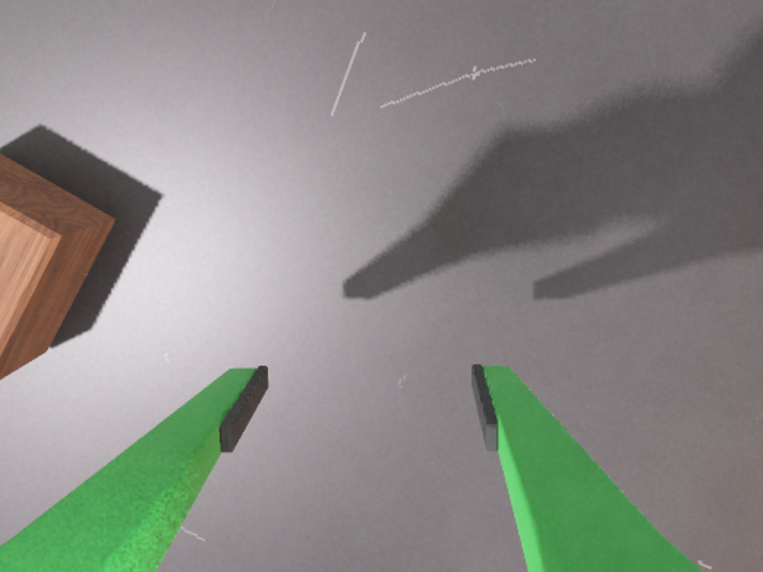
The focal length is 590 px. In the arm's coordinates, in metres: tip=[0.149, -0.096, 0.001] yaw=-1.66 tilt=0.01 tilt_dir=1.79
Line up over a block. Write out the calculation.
Block: at (10, 262)
Going straight down, the gripper lands at: (381, 321)
Error right in the picture ≈ -0.090 m
Error up in the picture ≈ 0.026 m
Picture right, in the arm's axes = (cos(yaw), sin(yaw)) = (cos(-1.66), sin(-1.66)) = (-0.089, -0.996)
Picture up, in the arm's axes = (-sin(yaw), cos(yaw)) = (0.996, -0.089)
Move = error right * picture right + error up * picture up = -0.090 * (-0.089, -0.996) + 0.026 * (0.996, -0.089) = (0.034, 0.087) m
Goal = tip + move = (0.149, -0.096) + (0.034, 0.087) = (0.183, -0.009) m
Length of the move = sqrt(0.034^2 + 0.087^2) = 0.093 m
Lined up before the move (within 0.02 m)? 0.093 >= 0.02, so no
